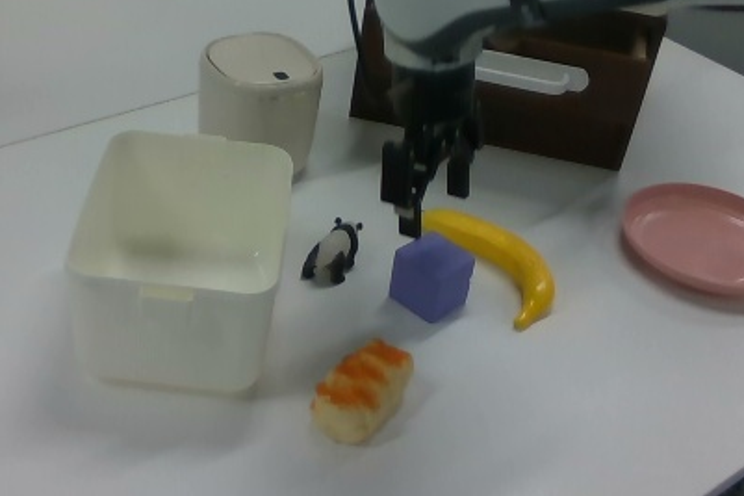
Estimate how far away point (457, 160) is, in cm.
110.9
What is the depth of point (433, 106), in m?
1.004
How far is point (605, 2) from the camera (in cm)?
73.9
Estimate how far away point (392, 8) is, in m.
0.846
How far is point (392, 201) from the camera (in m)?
1.025
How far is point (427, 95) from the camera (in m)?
1.001
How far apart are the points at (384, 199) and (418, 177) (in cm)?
3.8
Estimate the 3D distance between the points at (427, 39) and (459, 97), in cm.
17.2
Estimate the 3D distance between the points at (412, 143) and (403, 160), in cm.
2.5
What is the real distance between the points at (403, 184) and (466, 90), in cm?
10.1
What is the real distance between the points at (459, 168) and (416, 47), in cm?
27.6
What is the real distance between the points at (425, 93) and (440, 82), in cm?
1.7
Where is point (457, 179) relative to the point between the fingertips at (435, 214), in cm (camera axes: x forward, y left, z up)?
2.0, -2.5, 3.4
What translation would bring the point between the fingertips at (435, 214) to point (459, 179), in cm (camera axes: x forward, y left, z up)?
1.9, -2.6, 3.4
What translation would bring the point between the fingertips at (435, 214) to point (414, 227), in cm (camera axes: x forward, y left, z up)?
-4.3, 2.5, -1.0
